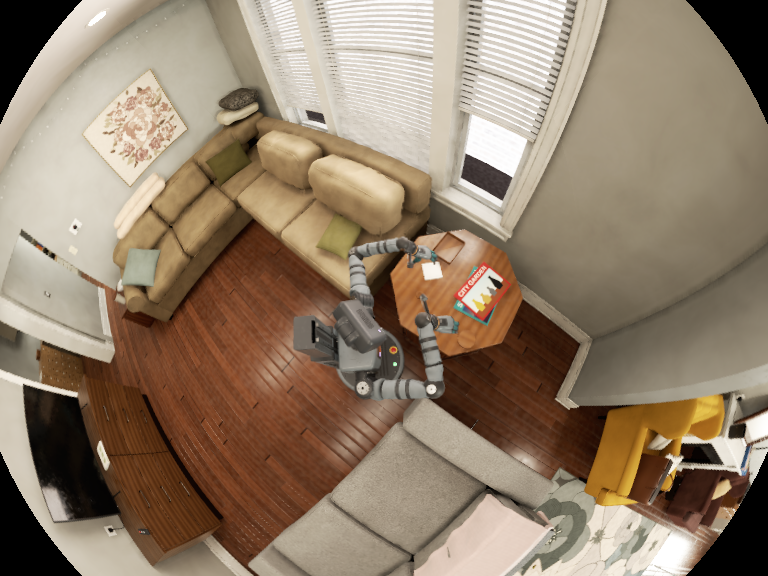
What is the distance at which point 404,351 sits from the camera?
1.757 m

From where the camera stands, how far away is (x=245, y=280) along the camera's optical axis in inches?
82.98

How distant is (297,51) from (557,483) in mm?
3806

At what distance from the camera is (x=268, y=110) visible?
2.043 metres

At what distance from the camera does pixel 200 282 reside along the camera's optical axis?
7.094 feet

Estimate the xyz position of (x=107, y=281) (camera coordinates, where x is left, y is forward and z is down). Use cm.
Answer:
(329.8, 168.1, -7.8)

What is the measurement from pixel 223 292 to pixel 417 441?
2107mm

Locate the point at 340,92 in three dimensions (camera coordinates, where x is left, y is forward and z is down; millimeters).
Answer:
(305, 1375, -1372)

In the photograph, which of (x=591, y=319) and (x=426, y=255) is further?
(x=591, y=319)

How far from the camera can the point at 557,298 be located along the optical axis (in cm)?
152.2

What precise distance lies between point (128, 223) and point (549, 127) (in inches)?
129.52

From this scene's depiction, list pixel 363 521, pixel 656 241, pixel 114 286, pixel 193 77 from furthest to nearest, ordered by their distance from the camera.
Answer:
pixel 114 286 > pixel 193 77 > pixel 363 521 > pixel 656 241

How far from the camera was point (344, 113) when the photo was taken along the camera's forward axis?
5.045 feet

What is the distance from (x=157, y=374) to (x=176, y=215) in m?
1.699

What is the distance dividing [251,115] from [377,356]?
2649mm

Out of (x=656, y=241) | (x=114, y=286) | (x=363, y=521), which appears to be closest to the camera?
(x=656, y=241)

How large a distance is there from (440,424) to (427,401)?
0.127 meters

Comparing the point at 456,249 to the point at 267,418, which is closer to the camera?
the point at 456,249

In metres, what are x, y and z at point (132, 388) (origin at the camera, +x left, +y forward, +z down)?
(2.619, 1.519, 1.047)

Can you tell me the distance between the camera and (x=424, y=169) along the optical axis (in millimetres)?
1567

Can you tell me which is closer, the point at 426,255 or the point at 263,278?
the point at 426,255

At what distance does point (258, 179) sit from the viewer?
6.469 feet

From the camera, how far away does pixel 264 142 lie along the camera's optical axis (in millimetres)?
1692
